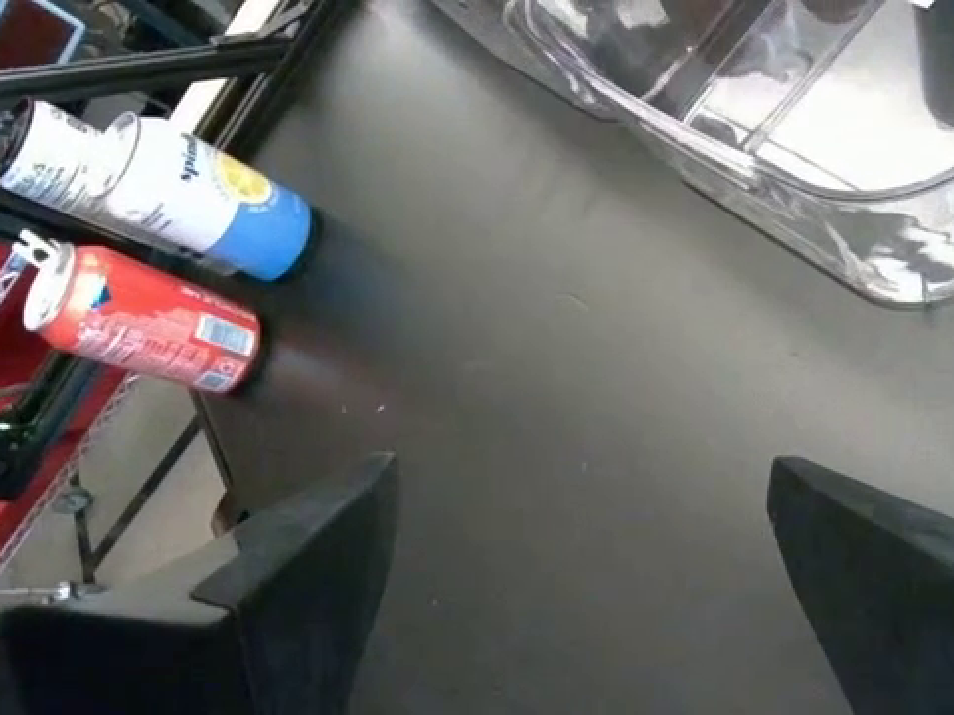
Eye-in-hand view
Aligning the TCP with the loose red can at [148, 328] requires a shift to the left.
The left/right displacement of the loose blue can at [156, 189] relative to the tool tip is 0.22 m left.
To bring the jaws onto the loose blue can at [156, 189] vertically in the wrist view, the gripper should travel 0.02 m up.
Only counting the approach direction, the loose blue can at [156, 189] is forward of the fingertip plane by 0.28 m.
